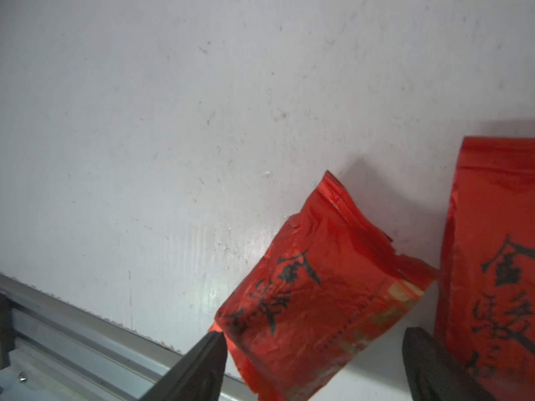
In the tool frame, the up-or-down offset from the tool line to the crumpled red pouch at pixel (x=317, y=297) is 0.026 m up.
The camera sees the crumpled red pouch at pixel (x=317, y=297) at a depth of 0.079 m.
